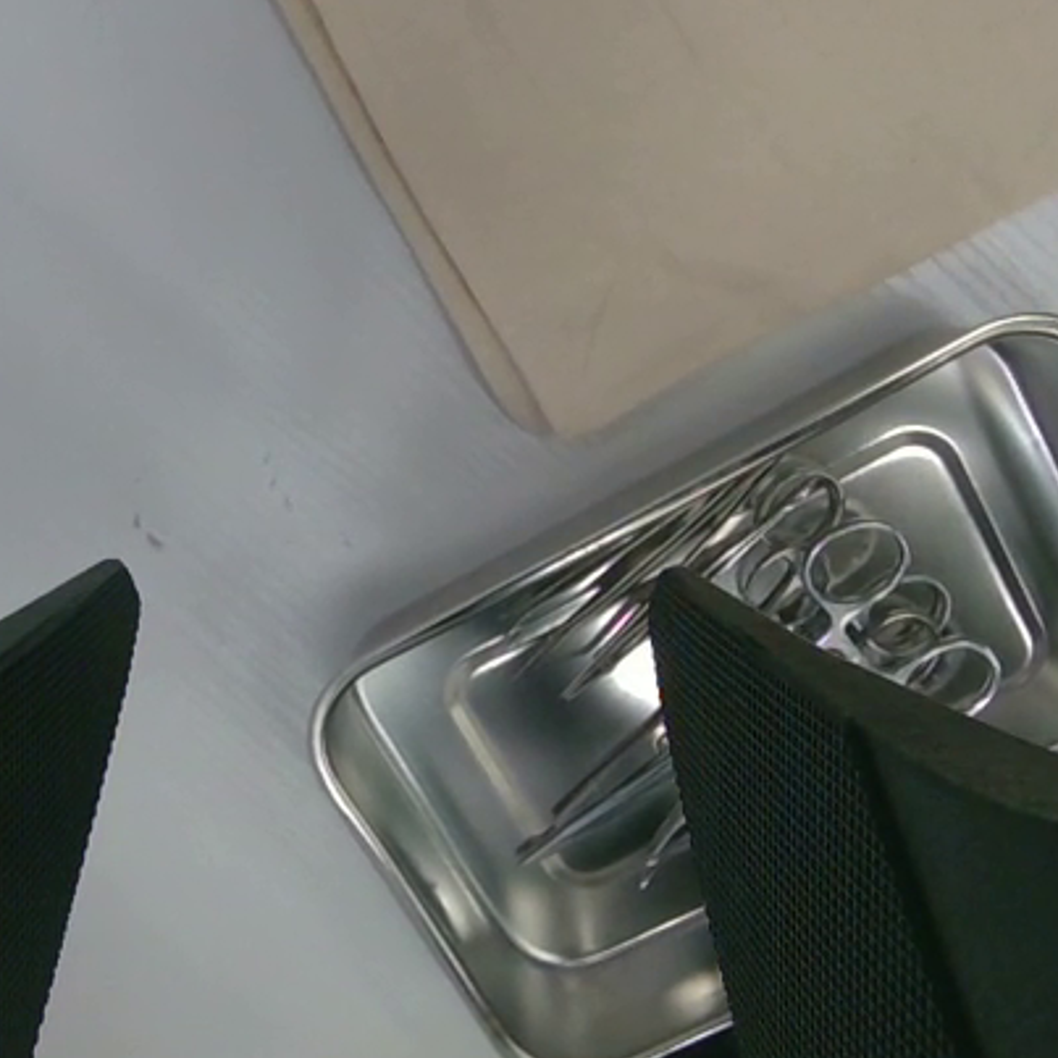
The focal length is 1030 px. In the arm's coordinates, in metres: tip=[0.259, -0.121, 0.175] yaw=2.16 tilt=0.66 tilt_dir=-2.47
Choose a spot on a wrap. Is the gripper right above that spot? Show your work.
Wrap: pixel (723, 53)
Where the gripper would land: (432, 411)
Gap right in the image ≈ 0.079 m
Gap up in the image ≈ 0.101 m
Image right, in the arm's axes = (cos(yaw), sin(yaw)) = (cos(2.16), sin(2.16)) = (-0.556, 0.831)
Image up, in the arm's axes = (-sin(yaw), cos(yaw)) = (-0.831, -0.556)
Move = gap right × image right + gap up × image up = 0.079 × (-0.556, 0.831) + 0.101 × (-0.831, -0.556) = (-0.128, 0.009) m
Target = tip + move = (0.259, -0.121) + (-0.128, 0.009) = (0.131, -0.112) m
Distance to move = √((-0.128)² + 0.009²) = 0.128 m
Lined up (within 0.02 m)? 0.128 ≥ 0.02, so no
